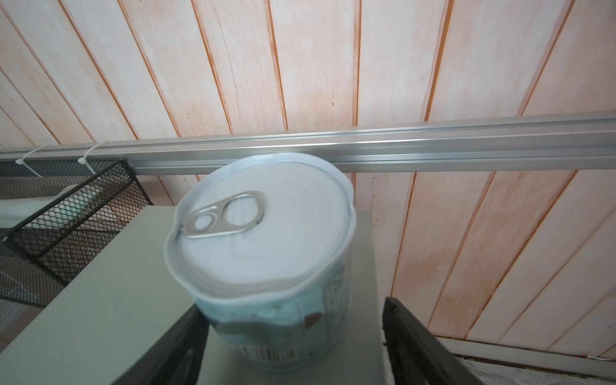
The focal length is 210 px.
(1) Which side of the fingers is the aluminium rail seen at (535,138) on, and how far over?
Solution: right 183 millimeters
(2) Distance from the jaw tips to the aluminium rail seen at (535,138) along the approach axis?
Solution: 95 millimeters
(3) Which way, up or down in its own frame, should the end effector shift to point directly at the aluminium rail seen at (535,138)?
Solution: up
